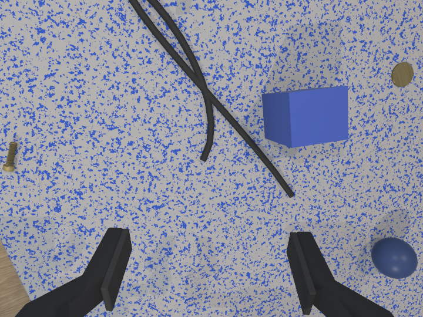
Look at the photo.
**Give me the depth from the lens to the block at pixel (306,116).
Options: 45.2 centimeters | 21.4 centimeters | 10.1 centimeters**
21.4 centimeters

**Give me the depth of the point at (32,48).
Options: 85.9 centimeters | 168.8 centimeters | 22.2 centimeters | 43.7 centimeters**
22.2 centimeters

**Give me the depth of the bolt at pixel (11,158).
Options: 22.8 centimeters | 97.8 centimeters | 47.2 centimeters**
22.8 centimeters

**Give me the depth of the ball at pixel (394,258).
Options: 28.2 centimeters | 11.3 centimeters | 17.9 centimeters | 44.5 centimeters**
28.2 centimeters

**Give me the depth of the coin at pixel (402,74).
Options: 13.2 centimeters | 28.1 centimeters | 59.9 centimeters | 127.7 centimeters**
28.1 centimeters

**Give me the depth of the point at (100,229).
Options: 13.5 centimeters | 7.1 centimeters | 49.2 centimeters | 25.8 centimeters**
25.8 centimeters

